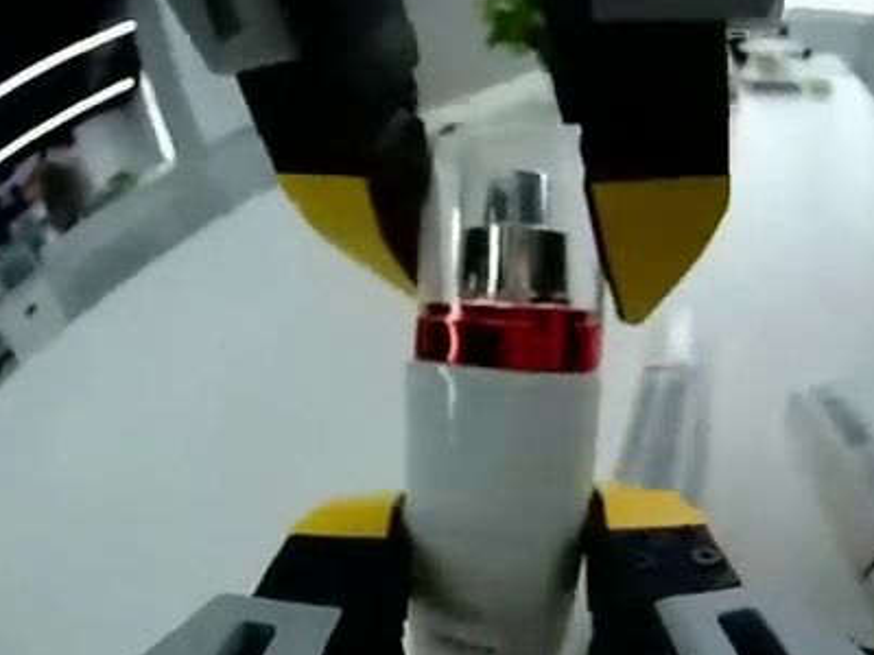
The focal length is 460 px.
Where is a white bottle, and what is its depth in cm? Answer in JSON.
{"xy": [505, 367], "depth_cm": 8.3}
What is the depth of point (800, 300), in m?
0.234
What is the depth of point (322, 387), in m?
0.288
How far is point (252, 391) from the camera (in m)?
0.300
